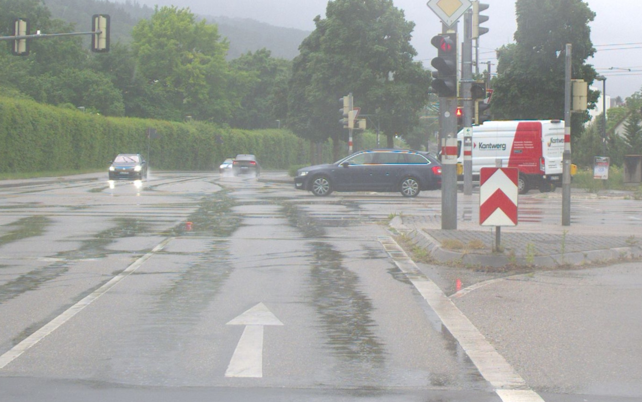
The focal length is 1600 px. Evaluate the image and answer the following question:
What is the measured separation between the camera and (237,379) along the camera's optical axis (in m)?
10.6

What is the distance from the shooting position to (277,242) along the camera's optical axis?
24.2 metres

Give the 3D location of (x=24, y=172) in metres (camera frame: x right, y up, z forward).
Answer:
(-13.86, 1.32, 74.86)

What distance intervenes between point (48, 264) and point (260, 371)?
30.7 feet

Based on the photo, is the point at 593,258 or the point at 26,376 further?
the point at 593,258

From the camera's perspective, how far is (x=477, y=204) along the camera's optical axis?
68.0ft

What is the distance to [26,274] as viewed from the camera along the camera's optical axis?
1822 centimetres

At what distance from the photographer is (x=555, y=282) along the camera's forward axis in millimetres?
18255

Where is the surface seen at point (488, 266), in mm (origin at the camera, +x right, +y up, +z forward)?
(2106, -817, 20154)

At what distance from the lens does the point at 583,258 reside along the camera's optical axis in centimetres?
2080

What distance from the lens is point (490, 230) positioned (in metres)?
20.7

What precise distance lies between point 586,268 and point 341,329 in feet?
10.6

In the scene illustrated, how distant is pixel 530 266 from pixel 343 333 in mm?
2554

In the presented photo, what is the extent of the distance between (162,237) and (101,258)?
14.2 ft

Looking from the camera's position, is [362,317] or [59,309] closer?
[59,309]

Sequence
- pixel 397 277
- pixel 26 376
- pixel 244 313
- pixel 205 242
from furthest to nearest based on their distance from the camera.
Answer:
pixel 205 242, pixel 397 277, pixel 244 313, pixel 26 376

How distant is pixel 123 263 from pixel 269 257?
79.6 inches

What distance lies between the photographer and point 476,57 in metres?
20.7

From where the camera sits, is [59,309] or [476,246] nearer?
[59,309]

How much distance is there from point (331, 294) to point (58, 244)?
4864 mm

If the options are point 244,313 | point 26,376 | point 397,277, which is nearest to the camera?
point 26,376

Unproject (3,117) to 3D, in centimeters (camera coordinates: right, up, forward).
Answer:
(-1493, 392, 7532)

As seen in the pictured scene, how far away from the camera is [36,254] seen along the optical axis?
2131 cm
